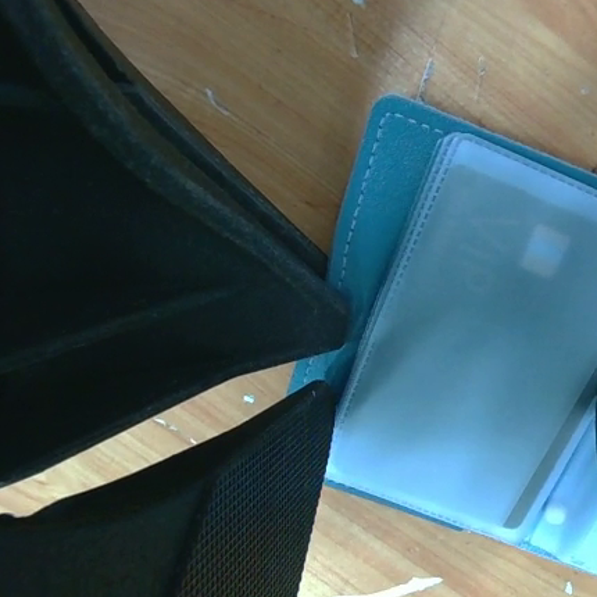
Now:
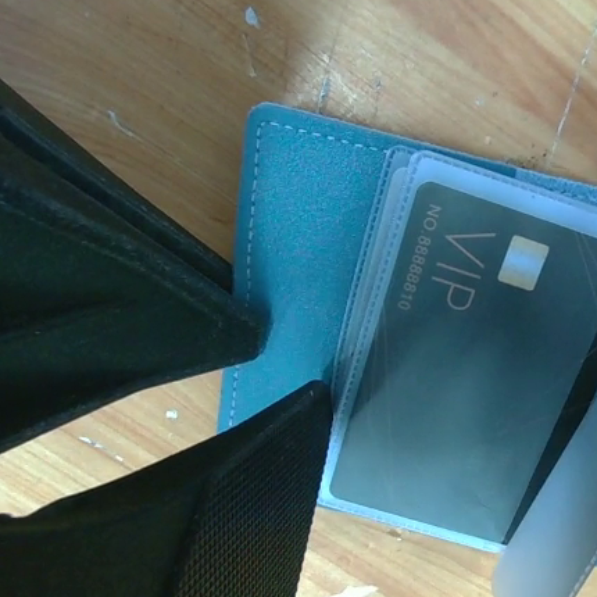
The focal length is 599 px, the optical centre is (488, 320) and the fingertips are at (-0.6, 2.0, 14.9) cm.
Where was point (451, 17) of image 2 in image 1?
[562, 2]
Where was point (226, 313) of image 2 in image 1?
[322, 300]
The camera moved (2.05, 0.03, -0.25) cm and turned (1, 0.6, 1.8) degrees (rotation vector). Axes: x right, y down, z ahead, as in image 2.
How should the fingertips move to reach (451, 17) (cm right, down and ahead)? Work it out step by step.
In image 1: (562, 2)
Lens distortion: small
With the camera's turn undone = (562, 2) rotated by (-1, -0.6, -1.8) degrees = (545, 14)
Shift in x = 545 - 451 = 94 px
Pixels from centre = 545 - 488 = 57 px
Depth = (focal length × move right - pixels from centre × move ahead) / shift = (599 × 2.05 - 57 × (-0.25)) / 94 = (1227.95 - (-14.25)) / 94 = 1242.2 / 94 = 13.2 cm
Right of the camera = (x - centre x) × depth / focal length = (451 - 488) × 13.2 / 599 = -0.8 cm
Down from the camera = (y - centre y) × depth / focal length = (17 - 320) × 13.2 / 599 = -6.7 cm
Offset = (right, down, depth) - fingertips = (-0.8, -6.7, 13.2) - (-0.6, 2.0, 14.9) = (-0.2, -8.7, -1.7) cm
Is that point where the fingertips would close? no
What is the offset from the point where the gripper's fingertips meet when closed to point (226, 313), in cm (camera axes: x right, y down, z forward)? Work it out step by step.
In image 1: (322, 300)
Lens distortion: small
With the camera's turn undone = (322, 300) rotated by (-1, -0.6, -1.8) degrees = (315, 316)
Shift in x = 315 - 226 = 89 px
Pixels from centre = 315 - 488 = -173 px
Depth = (focal length × move right - pixels from centre × move ahead) / shift = (599 × 2.05 - (-173) × (-0.25)) / 89 = (1227.95 - 43.25) / 89 = 1184.7 / 89 = 13.3 cm
Right of the camera = (x - centre x) × depth / focal length = (226 - 488) × 13.3 / 599 = -5.8 cm
Down from the camera = (y - centre y) × depth / focal length = (313 - 320) × 13.3 / 599 = -0.2 cm
Offset = (right, down, depth) - fingertips = (-5.8, -0.2, 13.3) - (-0.6, 2.0, 14.9) = (-5.2, -2.2, -1.6) cm
Is that point where the fingertips would close? no
